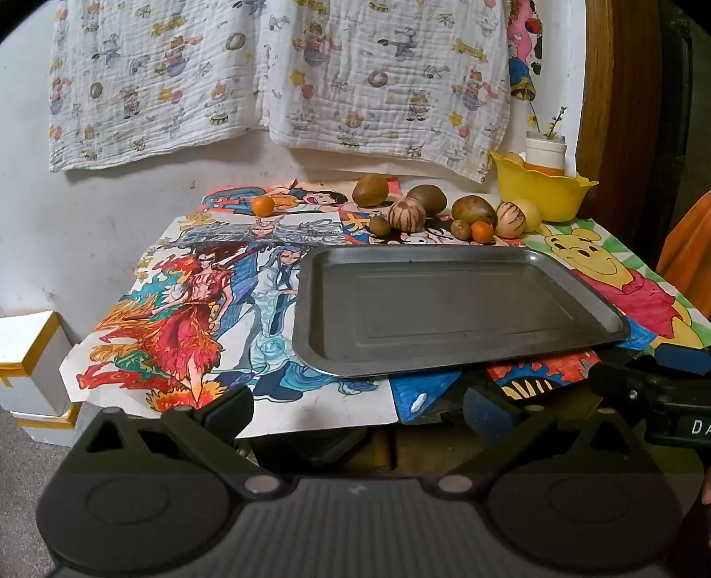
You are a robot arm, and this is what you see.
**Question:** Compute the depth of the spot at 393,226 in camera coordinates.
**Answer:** Somewhere near 43.8 cm.

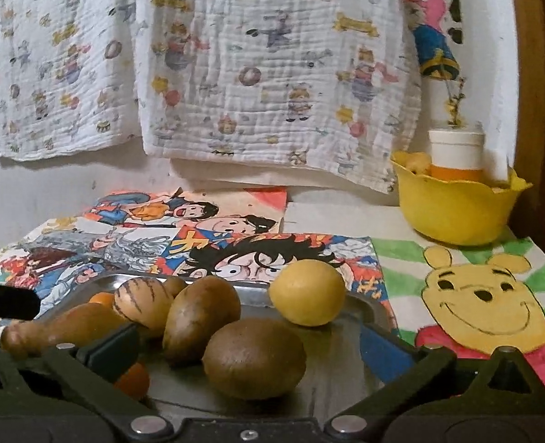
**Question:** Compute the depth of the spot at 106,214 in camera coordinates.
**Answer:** Somewhere near 53.9 cm.

